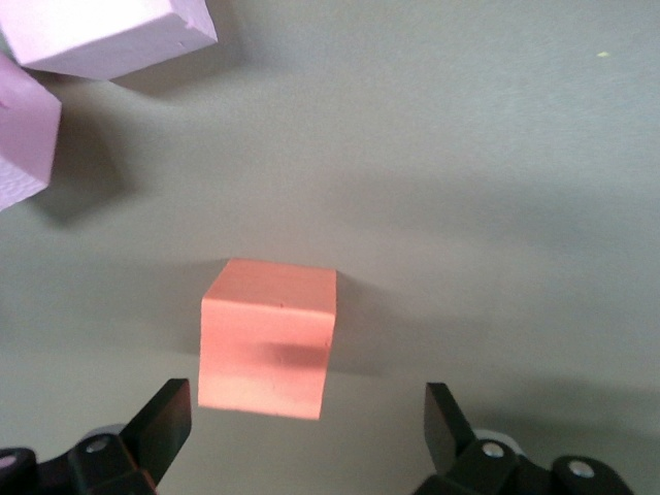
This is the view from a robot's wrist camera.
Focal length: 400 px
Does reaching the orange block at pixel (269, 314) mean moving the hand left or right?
Left.
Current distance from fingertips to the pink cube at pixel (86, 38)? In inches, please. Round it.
6in.
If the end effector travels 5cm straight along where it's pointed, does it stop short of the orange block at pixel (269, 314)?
No.
